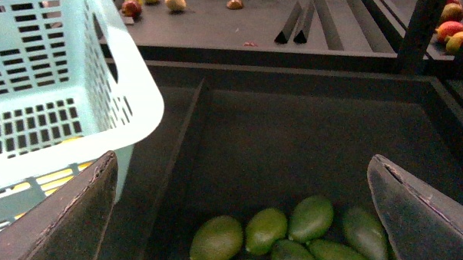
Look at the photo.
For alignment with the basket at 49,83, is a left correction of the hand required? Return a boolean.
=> true
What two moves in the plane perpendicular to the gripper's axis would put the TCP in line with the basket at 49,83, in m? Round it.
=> left 0.25 meters, down 0.14 meters
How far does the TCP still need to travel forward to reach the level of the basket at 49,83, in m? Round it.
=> approximately 0.31 meters
